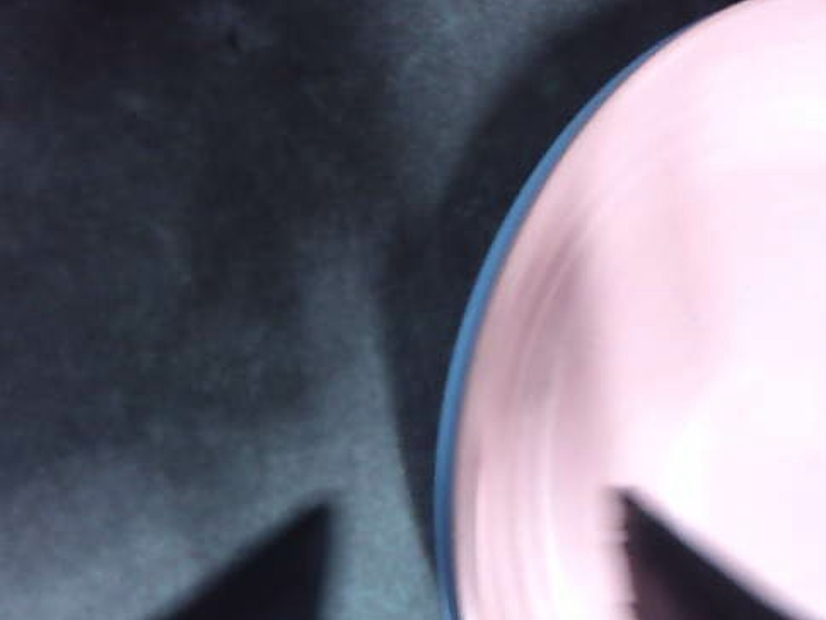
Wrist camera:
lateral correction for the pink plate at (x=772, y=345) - Right.
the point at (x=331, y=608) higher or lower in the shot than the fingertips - Lower.
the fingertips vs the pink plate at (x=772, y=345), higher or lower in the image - Lower.
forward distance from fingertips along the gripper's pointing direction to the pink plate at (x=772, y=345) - 67 millimeters.
